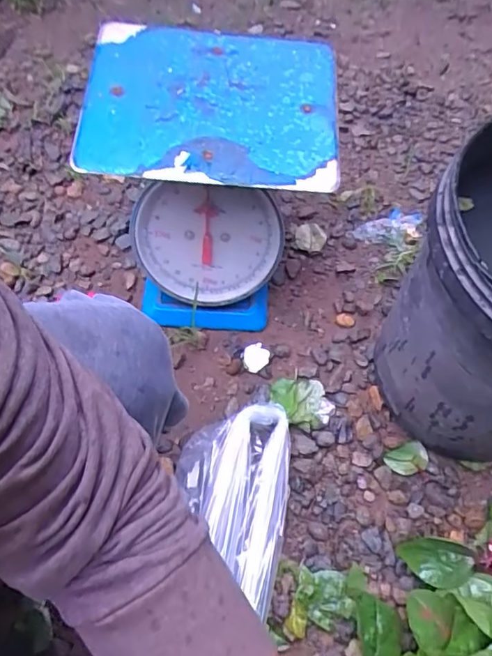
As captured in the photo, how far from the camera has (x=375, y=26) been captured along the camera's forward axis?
3.991 feet

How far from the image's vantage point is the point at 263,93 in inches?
25.51

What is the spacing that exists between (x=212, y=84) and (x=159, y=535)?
56.6 centimetres

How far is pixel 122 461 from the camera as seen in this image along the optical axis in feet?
0.93

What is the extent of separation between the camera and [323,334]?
0.81m

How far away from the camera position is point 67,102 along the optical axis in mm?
1068

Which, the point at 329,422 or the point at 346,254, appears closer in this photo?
the point at 329,422

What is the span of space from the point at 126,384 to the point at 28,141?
0.87 metres

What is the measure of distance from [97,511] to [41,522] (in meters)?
0.03

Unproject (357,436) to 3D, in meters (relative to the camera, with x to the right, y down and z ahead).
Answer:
(0.159, 0.154, 0.718)

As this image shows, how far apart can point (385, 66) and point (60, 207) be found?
2.481 ft

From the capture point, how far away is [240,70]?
0.67 m

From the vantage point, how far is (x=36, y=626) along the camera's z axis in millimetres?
612

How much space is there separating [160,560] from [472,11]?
135.2 cm

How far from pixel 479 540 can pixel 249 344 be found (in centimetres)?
40.9

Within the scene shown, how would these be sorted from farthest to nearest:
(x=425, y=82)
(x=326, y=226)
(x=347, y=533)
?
(x=425, y=82), (x=326, y=226), (x=347, y=533)

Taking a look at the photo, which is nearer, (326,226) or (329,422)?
(329,422)

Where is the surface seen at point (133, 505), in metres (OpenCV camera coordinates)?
(-0.063, 0.099, 0.283)

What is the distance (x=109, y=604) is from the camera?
0.893ft

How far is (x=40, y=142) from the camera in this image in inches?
39.56

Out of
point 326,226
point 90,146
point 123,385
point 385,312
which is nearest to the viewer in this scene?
point 123,385

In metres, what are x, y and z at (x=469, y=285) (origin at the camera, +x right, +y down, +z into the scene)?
(0.188, -0.036, 0.426)
